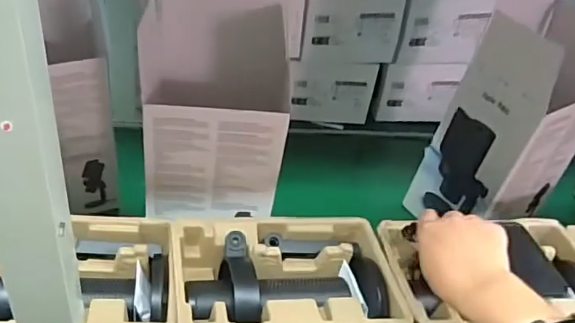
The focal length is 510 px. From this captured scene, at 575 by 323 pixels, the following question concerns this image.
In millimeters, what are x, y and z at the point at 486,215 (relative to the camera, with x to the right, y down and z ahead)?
(244, 71, 685)

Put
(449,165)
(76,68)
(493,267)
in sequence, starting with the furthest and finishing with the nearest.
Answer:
(449,165) > (76,68) > (493,267)

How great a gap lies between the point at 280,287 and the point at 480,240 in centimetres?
19.6

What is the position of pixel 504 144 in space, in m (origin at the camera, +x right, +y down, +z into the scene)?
(0.246, -0.018, 0.642)

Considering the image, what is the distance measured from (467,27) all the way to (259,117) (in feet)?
1.585

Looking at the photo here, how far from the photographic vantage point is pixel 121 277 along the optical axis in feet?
1.624

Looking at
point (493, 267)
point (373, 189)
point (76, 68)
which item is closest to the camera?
point (493, 267)

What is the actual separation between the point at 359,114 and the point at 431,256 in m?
0.482

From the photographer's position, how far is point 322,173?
3.296ft

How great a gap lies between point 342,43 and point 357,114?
0.459 ft

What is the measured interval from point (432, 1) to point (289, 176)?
389mm

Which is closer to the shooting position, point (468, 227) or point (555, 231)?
point (468, 227)

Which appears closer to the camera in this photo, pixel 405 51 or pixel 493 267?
pixel 493 267

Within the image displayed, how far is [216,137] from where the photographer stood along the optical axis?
0.530 meters

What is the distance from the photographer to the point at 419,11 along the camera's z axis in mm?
840

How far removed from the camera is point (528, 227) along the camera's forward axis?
64.3 cm

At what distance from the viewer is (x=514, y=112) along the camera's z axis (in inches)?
24.77

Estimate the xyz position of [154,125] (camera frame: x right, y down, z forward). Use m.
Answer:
(-0.137, -0.037, 0.508)

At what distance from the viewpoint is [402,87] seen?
926 mm

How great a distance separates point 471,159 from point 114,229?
1.479 ft

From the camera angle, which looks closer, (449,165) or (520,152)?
(520,152)

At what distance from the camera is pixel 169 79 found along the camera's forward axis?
581 mm

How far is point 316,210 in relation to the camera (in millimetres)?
1042
